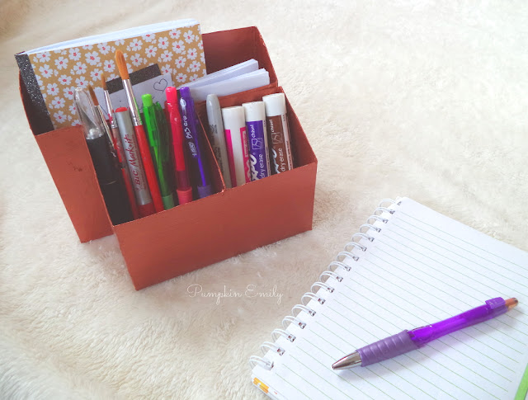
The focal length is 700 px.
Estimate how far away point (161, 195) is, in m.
0.538
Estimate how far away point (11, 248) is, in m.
0.556
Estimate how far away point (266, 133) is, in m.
0.545
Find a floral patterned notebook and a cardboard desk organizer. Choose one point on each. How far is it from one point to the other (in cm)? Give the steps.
Floral patterned notebook: pixel (99, 58), depth ≈ 52.7 cm
Cardboard desk organizer: pixel (198, 217), depth ≈ 51.1 cm
Difference in the image plane ≈ 14.2 cm
Depth difference = 52.7 - 51.1 = 1.6 cm
Total distance = √(difference in the image plane² + depth difference²) = √(14.2² + 1.6²) = 14.3 cm
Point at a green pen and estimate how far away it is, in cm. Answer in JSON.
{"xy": [157, 150], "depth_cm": 52.3}
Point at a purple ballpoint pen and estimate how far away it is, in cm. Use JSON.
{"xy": [422, 335], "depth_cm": 46.3}
